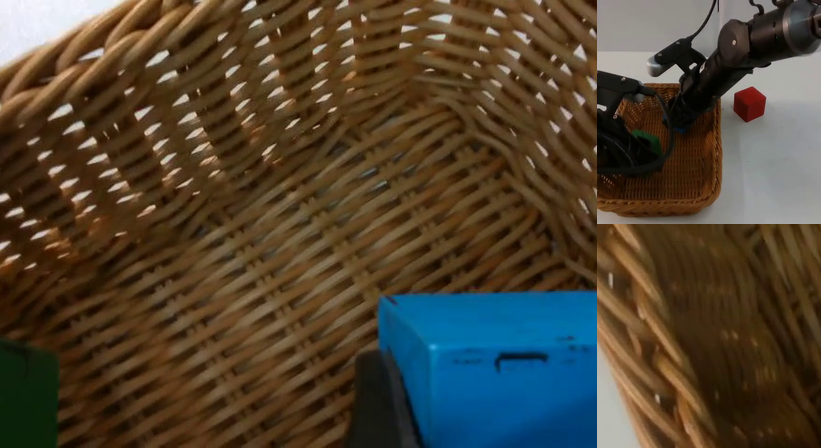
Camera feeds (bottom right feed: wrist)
[request] Tell me how far into the scene the spot at pixel (x=719, y=276) sits, measured from the camera.
[reply] 0.169 meters
[request] How much is the distance from the spot at pixel (x=628, y=367) to the basket wall located at (x=664, y=350)?
[reply] 0.009 meters
[request] Checking: how far is the basket wall located at (x=664, y=350) from my camera right now?
[reply] 0.130 meters
